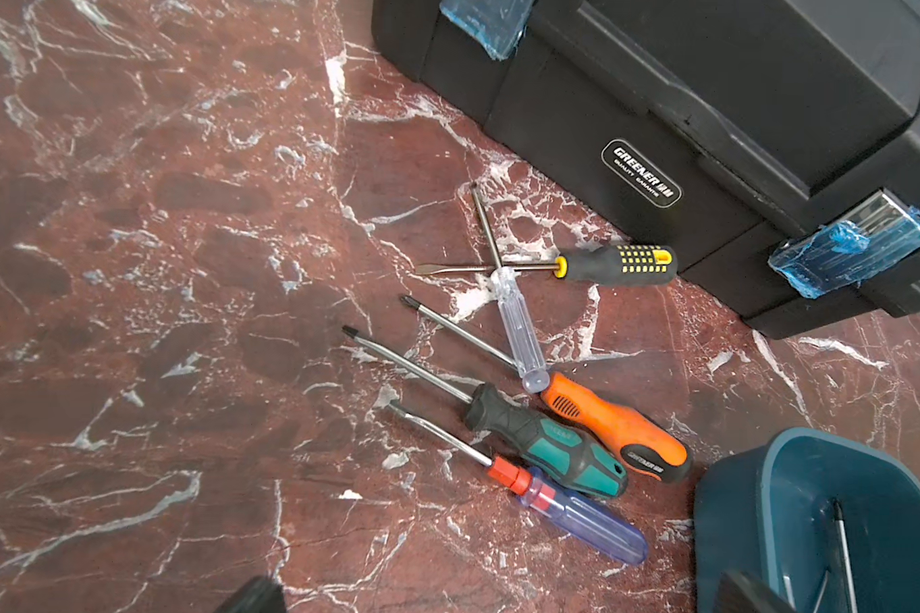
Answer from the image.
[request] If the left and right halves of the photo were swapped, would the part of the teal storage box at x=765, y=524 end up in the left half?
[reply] Yes.
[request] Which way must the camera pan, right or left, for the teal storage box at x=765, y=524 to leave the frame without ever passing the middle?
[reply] Left.
